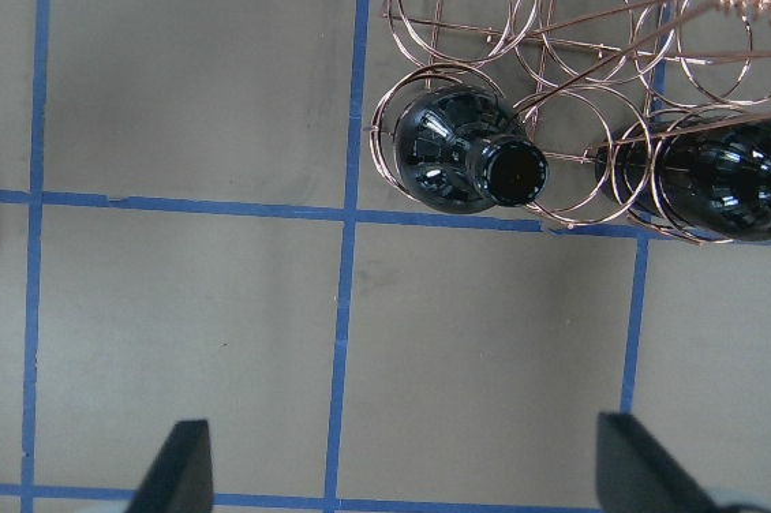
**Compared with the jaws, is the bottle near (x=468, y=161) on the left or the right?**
right

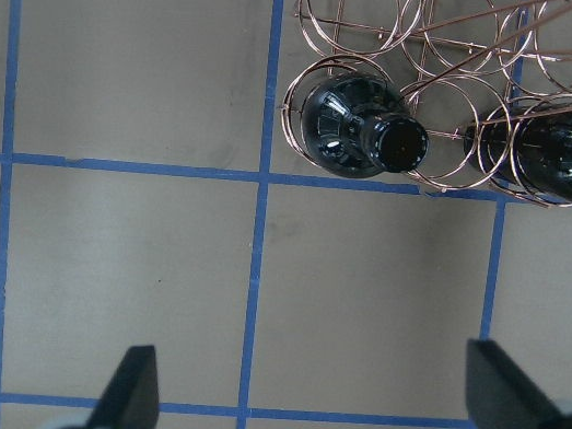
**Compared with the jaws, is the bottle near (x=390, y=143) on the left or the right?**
right

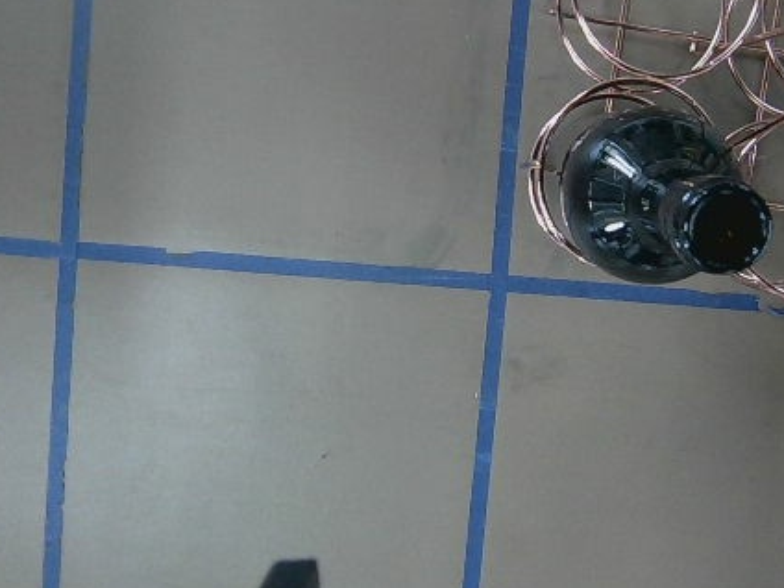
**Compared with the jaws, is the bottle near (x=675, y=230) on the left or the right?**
right

